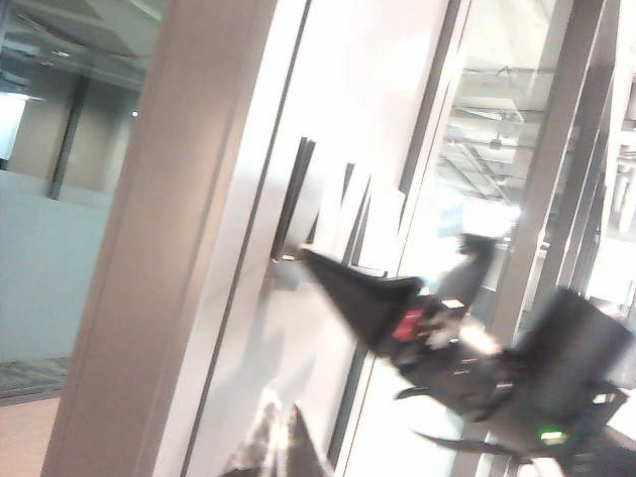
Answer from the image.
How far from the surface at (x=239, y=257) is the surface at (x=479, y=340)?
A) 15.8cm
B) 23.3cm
A)
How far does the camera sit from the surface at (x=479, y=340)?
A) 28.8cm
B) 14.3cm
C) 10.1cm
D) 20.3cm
A)
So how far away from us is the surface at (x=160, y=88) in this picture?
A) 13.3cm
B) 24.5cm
B)
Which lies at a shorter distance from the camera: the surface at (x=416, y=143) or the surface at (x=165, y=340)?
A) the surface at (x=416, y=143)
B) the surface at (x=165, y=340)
B)
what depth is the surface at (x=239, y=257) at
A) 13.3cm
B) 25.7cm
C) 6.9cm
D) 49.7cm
B)
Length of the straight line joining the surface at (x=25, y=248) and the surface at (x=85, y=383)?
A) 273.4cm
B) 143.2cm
A)
